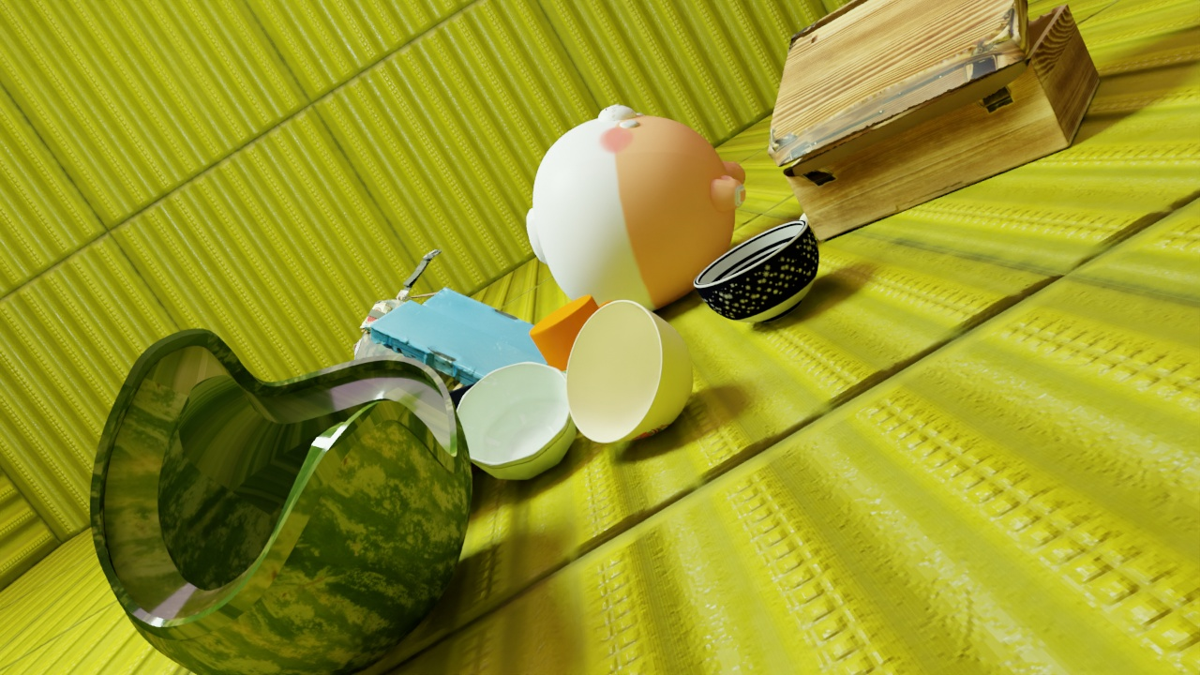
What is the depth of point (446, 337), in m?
1.132
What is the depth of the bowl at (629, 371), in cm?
72.3
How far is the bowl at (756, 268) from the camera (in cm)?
82.0
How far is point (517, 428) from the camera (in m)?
0.768
